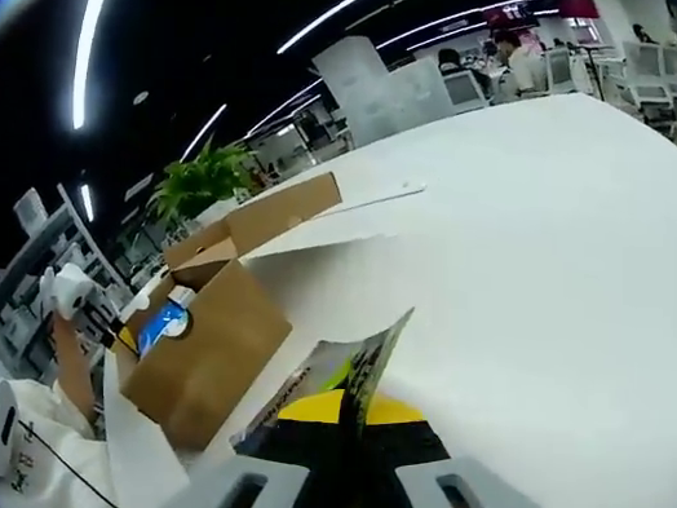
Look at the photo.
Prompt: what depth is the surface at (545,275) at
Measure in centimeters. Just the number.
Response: 22.9

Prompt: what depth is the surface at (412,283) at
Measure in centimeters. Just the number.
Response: 33.9

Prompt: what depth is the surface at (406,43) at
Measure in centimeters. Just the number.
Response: 414.5

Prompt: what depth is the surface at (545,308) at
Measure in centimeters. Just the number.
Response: 20.2

